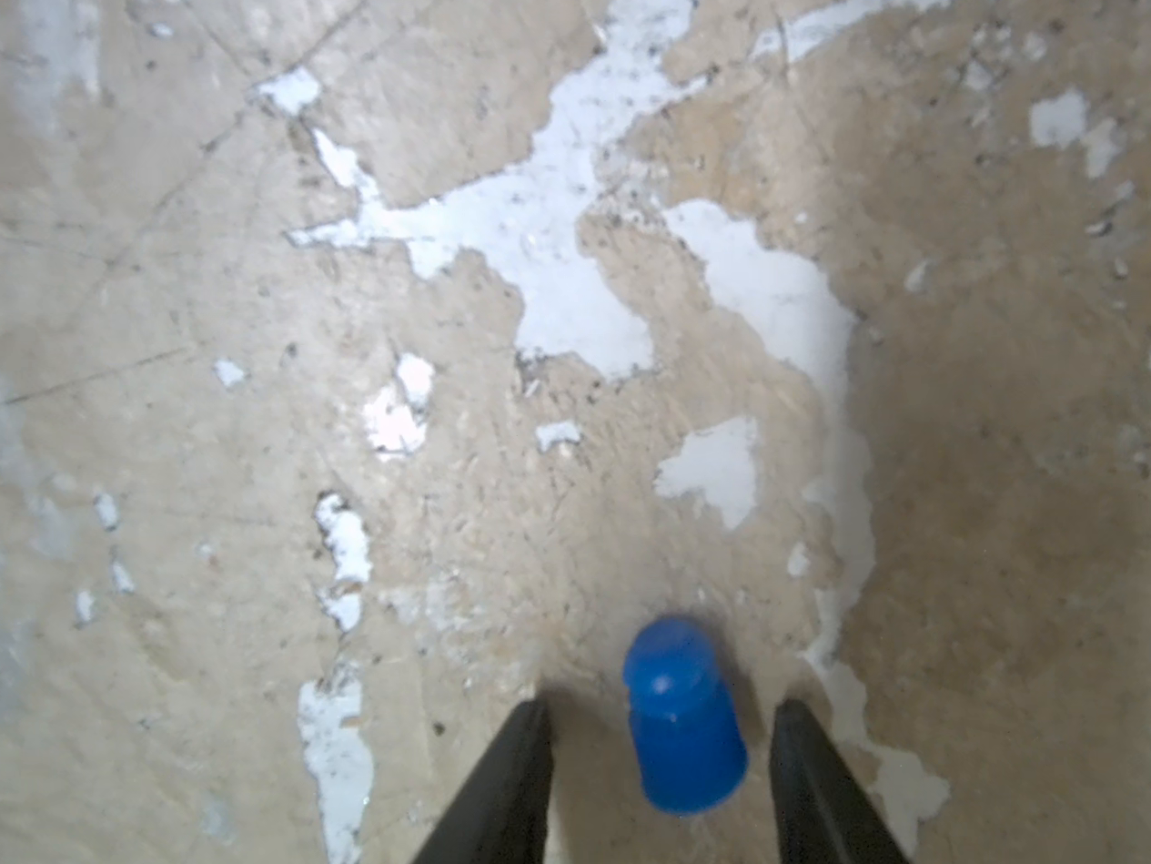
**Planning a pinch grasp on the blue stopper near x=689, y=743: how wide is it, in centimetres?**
The blue stopper near x=689, y=743: about 1.5 centimetres.

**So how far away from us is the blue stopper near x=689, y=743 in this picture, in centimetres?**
I'd estimate 8.7 centimetres.

